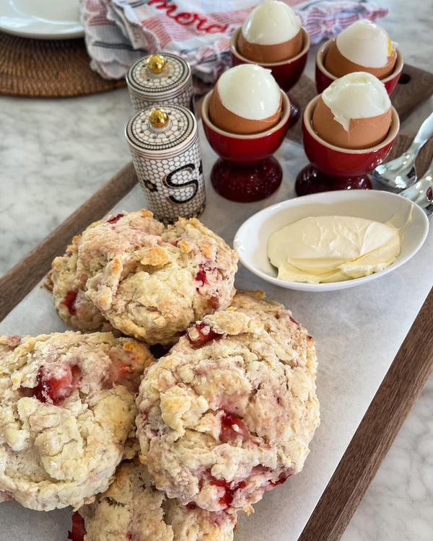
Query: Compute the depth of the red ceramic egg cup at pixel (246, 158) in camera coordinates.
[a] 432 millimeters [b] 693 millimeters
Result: a
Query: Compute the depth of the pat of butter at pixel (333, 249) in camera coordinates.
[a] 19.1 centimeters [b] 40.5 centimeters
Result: b
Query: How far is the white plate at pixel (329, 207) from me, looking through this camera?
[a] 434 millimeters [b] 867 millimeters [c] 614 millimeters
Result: a
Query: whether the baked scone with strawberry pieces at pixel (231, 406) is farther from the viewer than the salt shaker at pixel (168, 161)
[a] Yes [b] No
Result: b
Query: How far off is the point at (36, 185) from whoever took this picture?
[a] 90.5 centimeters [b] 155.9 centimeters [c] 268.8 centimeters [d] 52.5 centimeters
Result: d
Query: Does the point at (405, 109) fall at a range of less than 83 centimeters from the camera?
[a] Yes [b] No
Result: a
